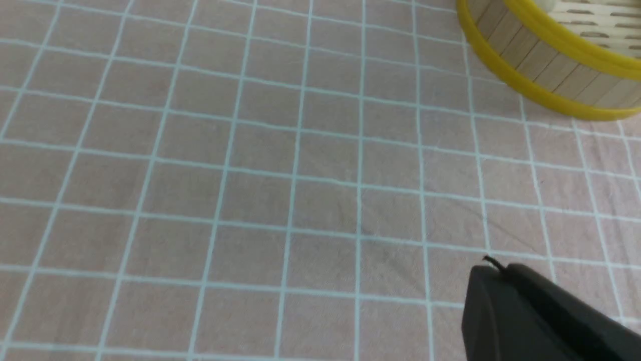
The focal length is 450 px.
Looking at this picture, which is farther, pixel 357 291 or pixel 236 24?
pixel 236 24

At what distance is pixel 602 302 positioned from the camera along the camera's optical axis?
0.32 meters

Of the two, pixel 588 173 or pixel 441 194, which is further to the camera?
pixel 588 173

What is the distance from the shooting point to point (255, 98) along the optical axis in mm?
346

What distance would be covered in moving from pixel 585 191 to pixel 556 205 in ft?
0.11

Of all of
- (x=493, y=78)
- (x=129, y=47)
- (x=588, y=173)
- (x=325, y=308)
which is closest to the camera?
(x=325, y=308)

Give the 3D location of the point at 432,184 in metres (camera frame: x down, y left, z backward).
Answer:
(-0.002, -0.082, -0.339)

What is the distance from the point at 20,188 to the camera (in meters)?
0.28

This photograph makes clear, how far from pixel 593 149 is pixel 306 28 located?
26.4cm

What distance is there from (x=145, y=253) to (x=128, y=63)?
150 millimetres

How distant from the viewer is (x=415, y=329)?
28.8 cm

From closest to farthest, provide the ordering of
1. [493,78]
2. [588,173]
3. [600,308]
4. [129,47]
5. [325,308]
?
[325,308] → [600,308] → [129,47] → [588,173] → [493,78]

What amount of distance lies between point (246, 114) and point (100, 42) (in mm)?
124

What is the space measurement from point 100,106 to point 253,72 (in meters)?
0.11

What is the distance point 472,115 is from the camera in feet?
1.24

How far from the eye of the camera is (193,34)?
1.190 feet

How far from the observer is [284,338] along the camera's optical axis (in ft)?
0.89

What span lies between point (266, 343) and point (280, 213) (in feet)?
0.28

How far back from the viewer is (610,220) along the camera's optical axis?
0.35m

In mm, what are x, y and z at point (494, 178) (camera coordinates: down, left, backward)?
(-6, -133, -352)

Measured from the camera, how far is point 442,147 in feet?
1.17

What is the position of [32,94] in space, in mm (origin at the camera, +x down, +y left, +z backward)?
(-64, 201, -315)

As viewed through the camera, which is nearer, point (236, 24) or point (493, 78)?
point (236, 24)
